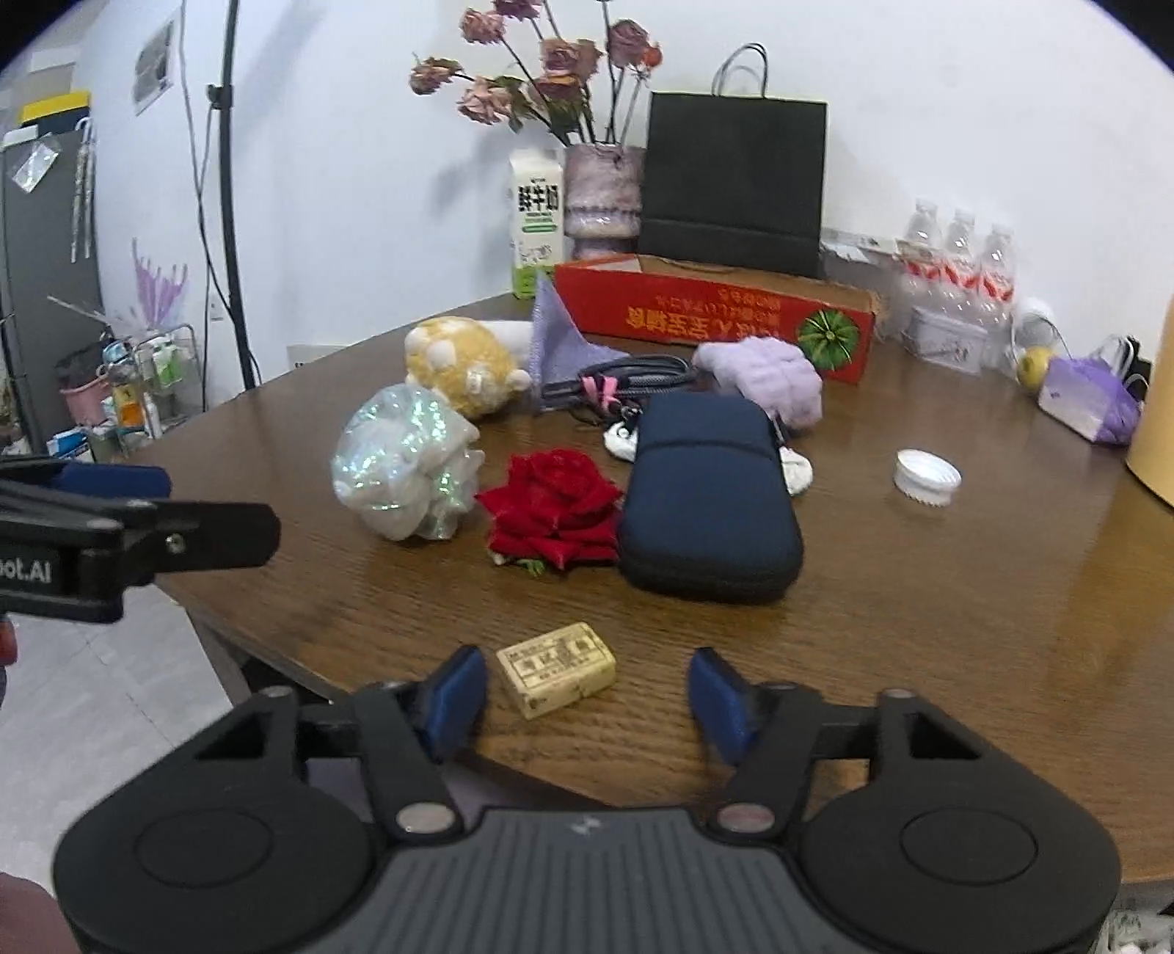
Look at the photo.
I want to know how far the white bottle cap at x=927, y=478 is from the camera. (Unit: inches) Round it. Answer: 10 in.
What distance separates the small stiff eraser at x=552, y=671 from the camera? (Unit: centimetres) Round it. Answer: 16 cm.
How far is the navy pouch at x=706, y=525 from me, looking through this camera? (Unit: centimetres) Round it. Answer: 20 cm.
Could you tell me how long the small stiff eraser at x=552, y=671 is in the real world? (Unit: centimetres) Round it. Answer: 3 cm.
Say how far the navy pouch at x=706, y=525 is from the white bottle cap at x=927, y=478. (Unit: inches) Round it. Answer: 6 in.
